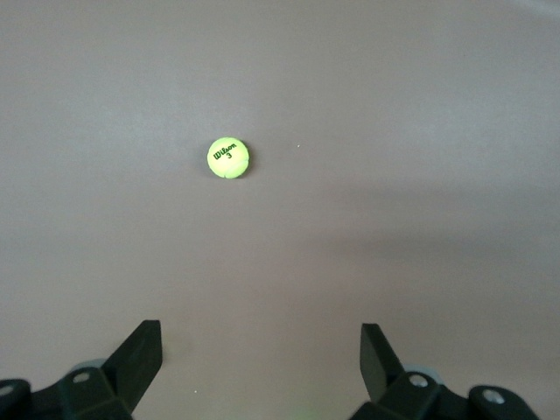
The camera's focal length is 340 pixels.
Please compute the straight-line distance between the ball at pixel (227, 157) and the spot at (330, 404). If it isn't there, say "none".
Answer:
53.8 cm
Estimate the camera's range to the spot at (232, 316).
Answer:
65.9 cm
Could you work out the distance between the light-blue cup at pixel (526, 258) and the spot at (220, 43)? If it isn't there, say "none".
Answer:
none
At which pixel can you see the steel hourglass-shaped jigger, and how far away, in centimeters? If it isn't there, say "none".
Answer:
none
